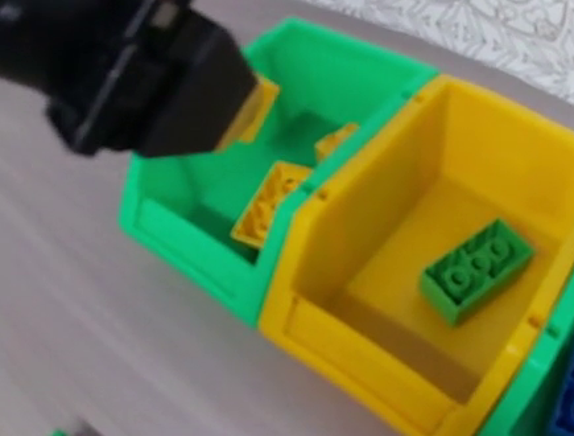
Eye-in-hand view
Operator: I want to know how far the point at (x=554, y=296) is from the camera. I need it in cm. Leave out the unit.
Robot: 21.5
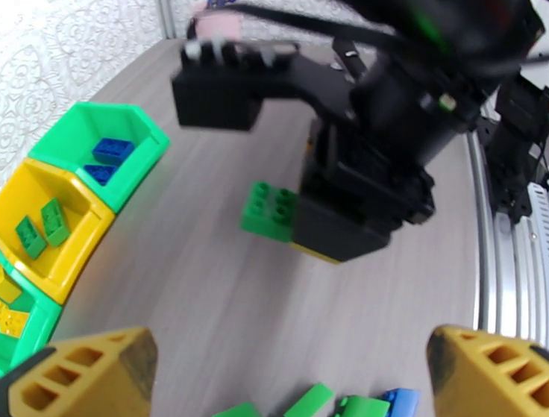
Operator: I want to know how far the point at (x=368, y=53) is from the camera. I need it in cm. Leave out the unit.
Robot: 55.8
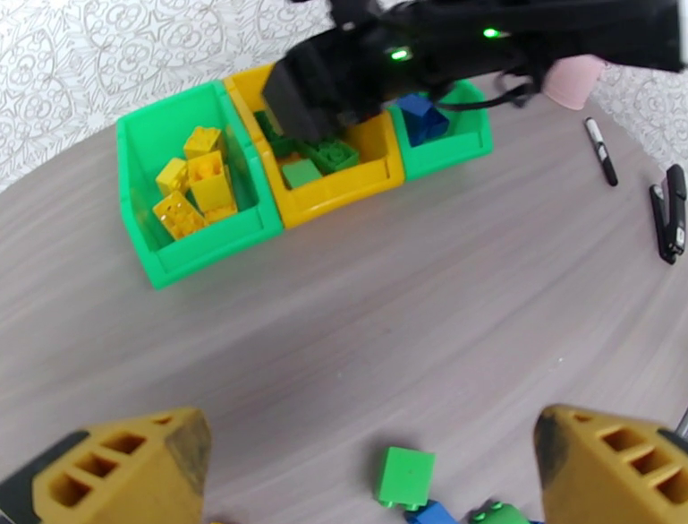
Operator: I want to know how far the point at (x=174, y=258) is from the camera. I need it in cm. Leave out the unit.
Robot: 27.5
